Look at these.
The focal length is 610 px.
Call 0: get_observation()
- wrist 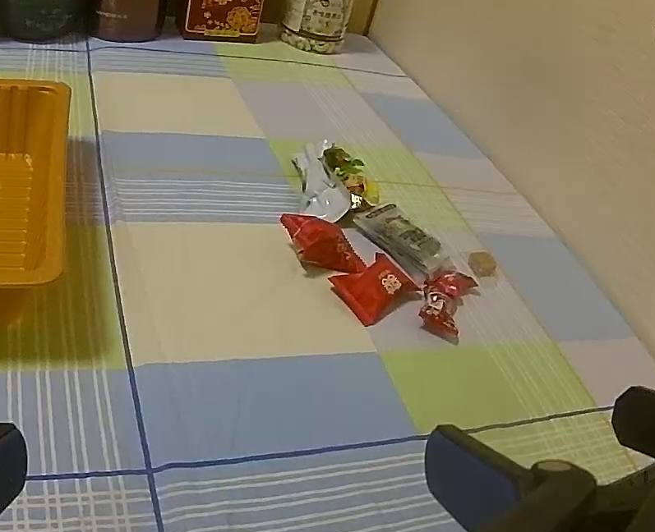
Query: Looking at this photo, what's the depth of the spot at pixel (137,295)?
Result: approximately 41.7 centimetres
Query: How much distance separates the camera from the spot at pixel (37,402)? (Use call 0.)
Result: approximately 32.6 centimetres
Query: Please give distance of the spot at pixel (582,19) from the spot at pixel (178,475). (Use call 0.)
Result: approximately 59.9 centimetres
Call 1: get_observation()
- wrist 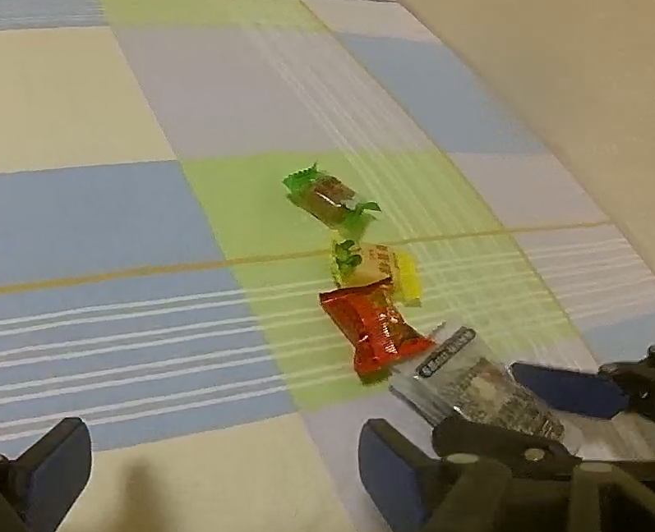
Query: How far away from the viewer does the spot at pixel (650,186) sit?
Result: approximately 39.0 centimetres
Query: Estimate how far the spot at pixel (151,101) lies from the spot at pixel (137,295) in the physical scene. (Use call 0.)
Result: approximately 30.6 centimetres
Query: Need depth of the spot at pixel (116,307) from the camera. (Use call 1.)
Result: approximately 23.4 centimetres
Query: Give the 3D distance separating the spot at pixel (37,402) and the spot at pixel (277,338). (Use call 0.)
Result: approximately 16.8 centimetres
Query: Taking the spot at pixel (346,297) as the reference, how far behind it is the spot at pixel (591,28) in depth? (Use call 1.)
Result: approximately 13.9 centimetres
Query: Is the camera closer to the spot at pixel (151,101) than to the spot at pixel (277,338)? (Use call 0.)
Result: no
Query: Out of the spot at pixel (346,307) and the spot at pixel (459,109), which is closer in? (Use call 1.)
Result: the spot at pixel (346,307)
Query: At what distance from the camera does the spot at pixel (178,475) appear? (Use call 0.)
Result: approximately 32.0 centimetres
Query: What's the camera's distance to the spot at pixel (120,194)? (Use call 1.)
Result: approximately 27.6 centimetres
